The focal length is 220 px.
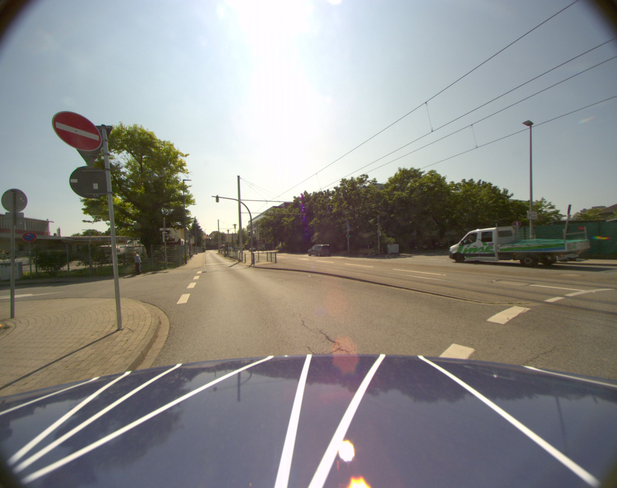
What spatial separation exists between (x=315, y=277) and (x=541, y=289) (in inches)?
336

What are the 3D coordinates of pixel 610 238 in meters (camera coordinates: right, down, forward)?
(17.17, -0.44, 12.38)

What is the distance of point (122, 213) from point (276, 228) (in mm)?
38252

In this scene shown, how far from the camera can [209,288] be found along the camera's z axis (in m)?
9.63

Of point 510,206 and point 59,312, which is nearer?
point 59,312

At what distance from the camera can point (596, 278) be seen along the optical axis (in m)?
8.49

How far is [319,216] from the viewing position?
122ft

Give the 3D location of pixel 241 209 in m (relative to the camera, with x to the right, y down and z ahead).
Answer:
(-8.30, -4.44, 26.25)

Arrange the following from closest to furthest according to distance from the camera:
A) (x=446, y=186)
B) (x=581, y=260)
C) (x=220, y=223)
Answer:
(x=581, y=260) < (x=446, y=186) < (x=220, y=223)

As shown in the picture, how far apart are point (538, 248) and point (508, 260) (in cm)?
167

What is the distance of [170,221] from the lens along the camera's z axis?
22.8 meters

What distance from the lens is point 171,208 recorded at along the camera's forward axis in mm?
25228

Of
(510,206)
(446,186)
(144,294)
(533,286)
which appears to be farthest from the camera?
(510,206)

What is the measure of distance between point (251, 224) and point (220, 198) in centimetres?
355

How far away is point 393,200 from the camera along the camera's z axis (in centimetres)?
2924

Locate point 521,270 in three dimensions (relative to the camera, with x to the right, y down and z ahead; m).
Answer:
(11.05, 1.25, 11.28)

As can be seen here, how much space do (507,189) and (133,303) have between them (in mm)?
57891

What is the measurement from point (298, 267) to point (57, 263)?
16.0m

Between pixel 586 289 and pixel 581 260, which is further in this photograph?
pixel 581 260

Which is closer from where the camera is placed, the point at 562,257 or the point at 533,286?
the point at 533,286

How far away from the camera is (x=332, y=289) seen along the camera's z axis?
8.29 metres

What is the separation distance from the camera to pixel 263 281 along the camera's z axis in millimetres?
11061

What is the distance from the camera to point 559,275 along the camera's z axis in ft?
30.7
